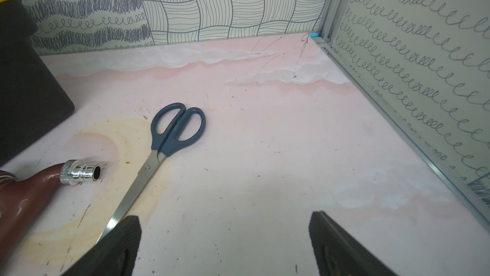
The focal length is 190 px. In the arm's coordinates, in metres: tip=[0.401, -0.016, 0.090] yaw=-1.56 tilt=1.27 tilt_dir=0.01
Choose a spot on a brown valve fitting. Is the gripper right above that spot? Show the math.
Brown valve fitting: at (15, 203)
Where the gripper would land: (225, 258)
Gap right in the picture ≈ -0.176 m
Gap up in the picture ≈ 0.031 m
Picture right, in the arm's axes = (cos(yaw), sin(yaw)) = (cos(-1.56), sin(-1.56)) = (0.011, -1.000)
Picture up, in the arm's axes = (-sin(yaw), cos(yaw)) = (1.000, 0.011)
Move = gap right · picture right + gap up · picture up = -0.176 · (0.011, -1.000) + 0.031 · (1.000, 0.011) = (0.029, 0.176) m
Goal = tip + move = (0.401, -0.016) + (0.029, 0.176) = (0.430, 0.160) m
Distance to move = √(0.029² + 0.176²) = 0.178 m
Lined up (within 0.02 m)? 0.178 ≥ 0.02, so no
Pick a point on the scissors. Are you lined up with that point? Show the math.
Scissors: at (165, 143)
Where the gripper would land: (225, 258)
Gap right in the picture ≈ -0.068 m
Gap up in the picture ≈ 0.099 m
Picture right, in the arm's axes = (cos(yaw), sin(yaw)) = (cos(-1.56), sin(-1.56)) = (0.011, -1.000)
Picture up, in the arm's axes = (-sin(yaw), cos(yaw)) = (1.000, 0.011)
Move = gap right · picture right + gap up · picture up = -0.068 · (0.011, -1.000) + 0.099 · (1.000, 0.011) = (0.098, 0.069) m
Goal = tip + move = (0.401, -0.016) + (0.098, 0.069) = (0.499, 0.053) m
Distance to move = √(0.098² + 0.069²) = 0.120 m
Lined up (within 0.02 m)? 0.120 ≥ 0.02, so no
